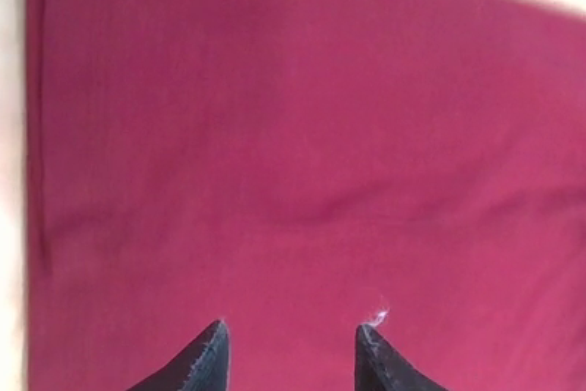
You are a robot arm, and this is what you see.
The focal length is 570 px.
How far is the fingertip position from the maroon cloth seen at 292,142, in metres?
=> Looks like 0.145 metres.
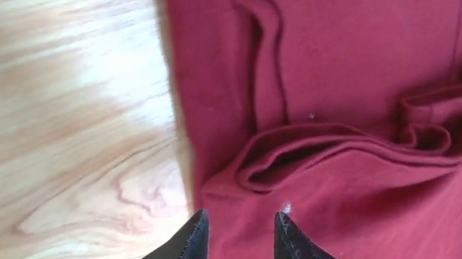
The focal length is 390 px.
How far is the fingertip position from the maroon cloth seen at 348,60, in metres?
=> Looks like 0.102 metres.
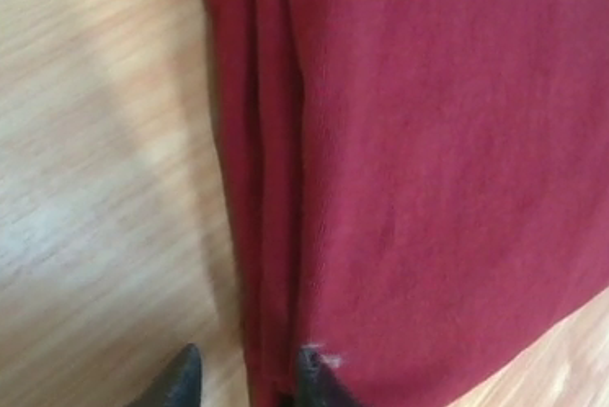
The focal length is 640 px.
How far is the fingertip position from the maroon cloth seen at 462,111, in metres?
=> Looks like 0.098 metres.
